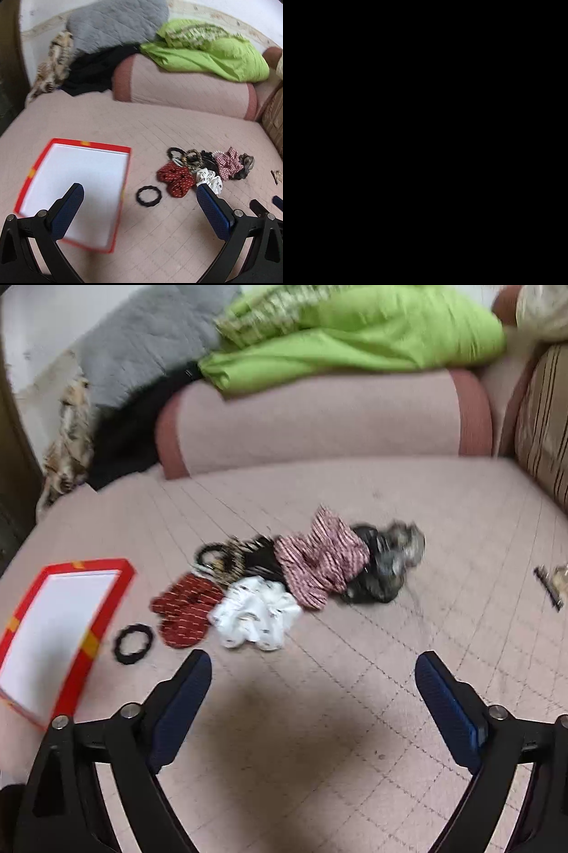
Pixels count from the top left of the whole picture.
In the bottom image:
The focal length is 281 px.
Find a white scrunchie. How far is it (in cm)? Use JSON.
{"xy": [256, 614], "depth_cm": 23.5}
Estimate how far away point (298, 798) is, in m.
0.161
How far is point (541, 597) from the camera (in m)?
0.246
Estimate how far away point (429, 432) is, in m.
0.493
